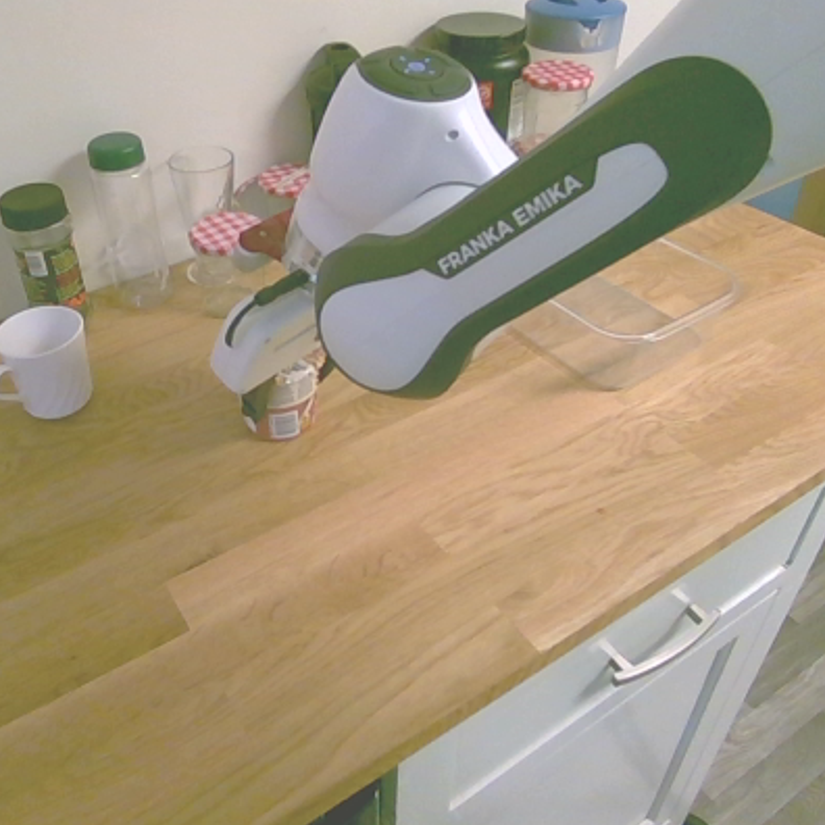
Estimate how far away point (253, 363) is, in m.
0.59
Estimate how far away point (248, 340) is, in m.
0.58
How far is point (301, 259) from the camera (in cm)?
57.7
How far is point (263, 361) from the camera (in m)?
0.60
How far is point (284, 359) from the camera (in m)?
0.63
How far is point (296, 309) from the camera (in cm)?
58.7
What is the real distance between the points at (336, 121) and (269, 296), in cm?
13.0
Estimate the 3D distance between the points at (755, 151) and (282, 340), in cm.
35.4
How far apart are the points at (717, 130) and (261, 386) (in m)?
0.41
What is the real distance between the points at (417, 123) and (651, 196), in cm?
16.7
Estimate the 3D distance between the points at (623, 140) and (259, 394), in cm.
39.9
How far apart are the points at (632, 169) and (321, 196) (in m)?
0.23
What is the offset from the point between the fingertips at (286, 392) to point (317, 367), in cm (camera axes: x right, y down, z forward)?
2.9, -2.3, 1.7
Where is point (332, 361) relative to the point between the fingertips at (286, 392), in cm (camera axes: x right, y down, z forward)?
4.2, -2.9, -0.4
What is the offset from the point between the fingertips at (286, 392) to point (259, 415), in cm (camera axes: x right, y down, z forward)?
-2.3, 1.8, -4.4
